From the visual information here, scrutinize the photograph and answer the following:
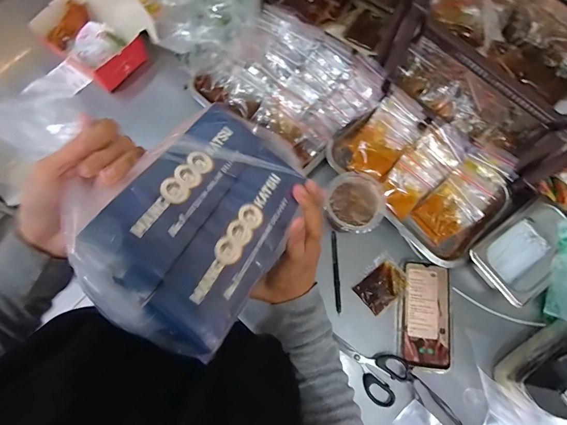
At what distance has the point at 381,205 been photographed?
507 mm

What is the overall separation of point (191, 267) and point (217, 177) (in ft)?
0.26

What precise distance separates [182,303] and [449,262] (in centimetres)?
45.2

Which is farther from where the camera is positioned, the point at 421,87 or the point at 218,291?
the point at 421,87

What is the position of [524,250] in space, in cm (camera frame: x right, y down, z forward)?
(40.5, 6.4, 56.2)

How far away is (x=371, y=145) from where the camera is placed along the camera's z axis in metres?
0.61

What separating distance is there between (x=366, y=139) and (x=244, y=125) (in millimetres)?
353

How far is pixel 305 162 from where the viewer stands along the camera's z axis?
23.61 inches

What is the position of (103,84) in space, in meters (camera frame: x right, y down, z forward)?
(-0.337, -0.240, 0.626)

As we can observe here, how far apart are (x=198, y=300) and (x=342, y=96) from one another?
502 mm

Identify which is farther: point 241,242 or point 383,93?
point 383,93

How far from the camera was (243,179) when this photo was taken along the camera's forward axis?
294 millimetres

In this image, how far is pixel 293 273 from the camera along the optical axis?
13.58 inches

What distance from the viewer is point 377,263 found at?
56.4 cm

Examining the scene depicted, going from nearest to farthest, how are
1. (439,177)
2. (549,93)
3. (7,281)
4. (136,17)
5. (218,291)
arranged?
(218,291) < (7,281) < (549,93) < (439,177) < (136,17)

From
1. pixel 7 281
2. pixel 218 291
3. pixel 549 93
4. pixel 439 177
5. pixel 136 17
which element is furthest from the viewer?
pixel 136 17

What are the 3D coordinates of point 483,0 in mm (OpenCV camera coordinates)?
(279, -296, 467)

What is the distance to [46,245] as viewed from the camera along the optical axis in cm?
27.4

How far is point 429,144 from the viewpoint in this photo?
0.59 metres

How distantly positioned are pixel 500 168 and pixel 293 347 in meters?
0.46

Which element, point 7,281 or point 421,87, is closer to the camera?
point 7,281

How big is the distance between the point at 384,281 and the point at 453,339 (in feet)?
0.44

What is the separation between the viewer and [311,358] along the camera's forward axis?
0.37 meters
